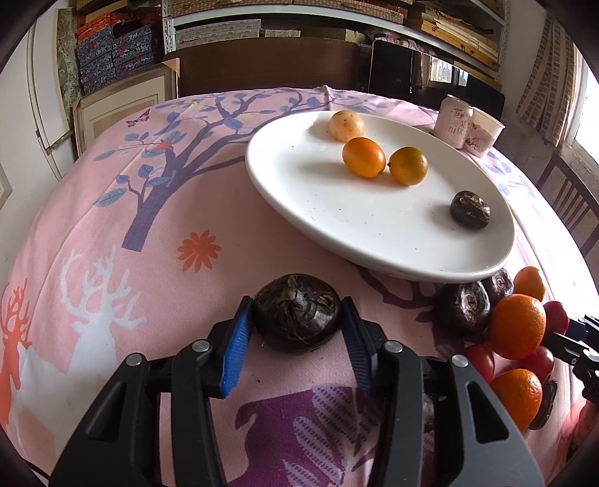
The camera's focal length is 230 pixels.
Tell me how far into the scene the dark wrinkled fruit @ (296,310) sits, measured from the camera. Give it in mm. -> 96 millimeters
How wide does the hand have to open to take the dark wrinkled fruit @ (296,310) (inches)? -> 1.5 inches
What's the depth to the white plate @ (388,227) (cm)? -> 16.2 centimeters
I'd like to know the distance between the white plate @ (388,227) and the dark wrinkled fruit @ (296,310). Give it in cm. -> 10.3 centimeters
